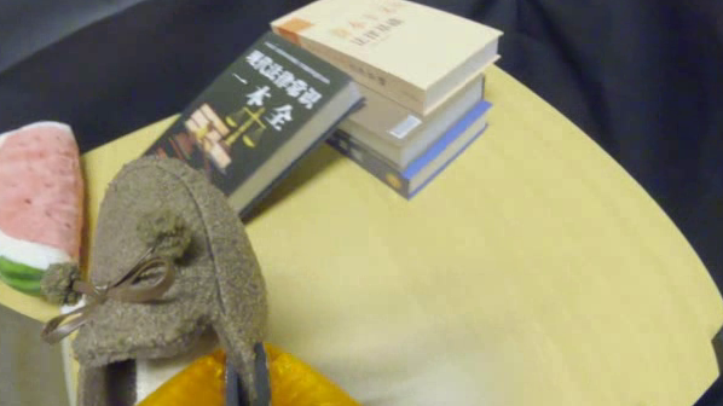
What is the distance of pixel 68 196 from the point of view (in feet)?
1.233

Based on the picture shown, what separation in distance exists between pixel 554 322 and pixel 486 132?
0.954 ft

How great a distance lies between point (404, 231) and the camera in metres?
0.411

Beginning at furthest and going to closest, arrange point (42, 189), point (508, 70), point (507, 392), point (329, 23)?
point (508, 70) → point (329, 23) → point (42, 189) → point (507, 392)

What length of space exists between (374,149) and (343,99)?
2.83 inches

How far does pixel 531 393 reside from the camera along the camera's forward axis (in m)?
0.280

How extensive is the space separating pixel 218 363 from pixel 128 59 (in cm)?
64.4

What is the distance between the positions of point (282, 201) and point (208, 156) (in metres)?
0.105

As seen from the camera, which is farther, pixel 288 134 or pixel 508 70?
pixel 508 70

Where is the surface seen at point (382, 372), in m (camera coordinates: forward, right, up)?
(0.310, 0.027, -0.168)

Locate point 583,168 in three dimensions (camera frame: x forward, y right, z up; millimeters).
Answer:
(447, 297, 43)

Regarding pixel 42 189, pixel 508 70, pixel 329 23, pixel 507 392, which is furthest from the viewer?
pixel 508 70

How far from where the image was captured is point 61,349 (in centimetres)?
29.8

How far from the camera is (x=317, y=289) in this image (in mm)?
370

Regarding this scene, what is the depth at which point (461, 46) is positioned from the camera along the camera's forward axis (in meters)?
0.389

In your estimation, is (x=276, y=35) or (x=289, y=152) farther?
(x=276, y=35)

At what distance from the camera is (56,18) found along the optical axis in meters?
0.412

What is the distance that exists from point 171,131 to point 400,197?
294mm

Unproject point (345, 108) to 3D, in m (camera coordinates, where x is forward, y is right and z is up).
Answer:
(0.384, -0.014, 0.109)

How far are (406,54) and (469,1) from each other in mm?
551

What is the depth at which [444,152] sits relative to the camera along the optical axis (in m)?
0.428

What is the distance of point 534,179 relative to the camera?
1.452 ft
